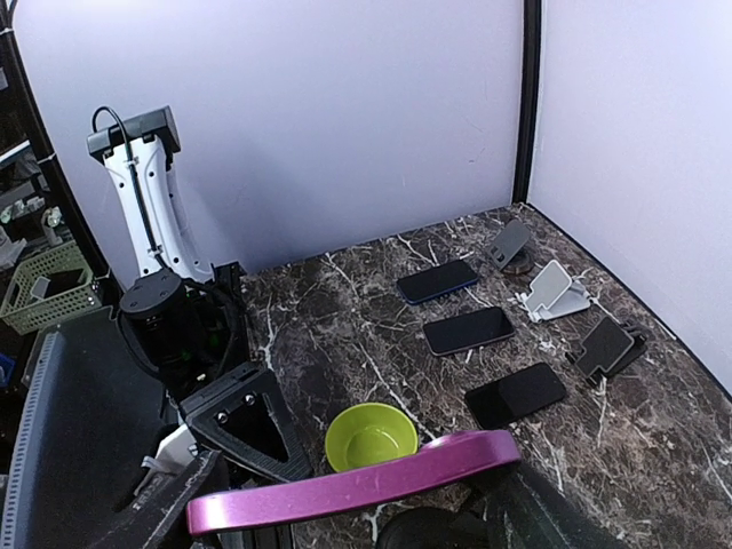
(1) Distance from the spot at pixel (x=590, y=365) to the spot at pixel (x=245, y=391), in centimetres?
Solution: 51.4
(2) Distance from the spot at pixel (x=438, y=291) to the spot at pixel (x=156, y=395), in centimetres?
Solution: 52.8
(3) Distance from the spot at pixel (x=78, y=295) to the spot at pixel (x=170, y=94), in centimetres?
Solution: 48.7
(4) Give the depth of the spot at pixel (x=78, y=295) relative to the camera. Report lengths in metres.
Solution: 0.726
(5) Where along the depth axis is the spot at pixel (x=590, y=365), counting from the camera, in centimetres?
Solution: 51.2
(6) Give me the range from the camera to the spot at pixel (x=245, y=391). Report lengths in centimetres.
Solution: 23.4
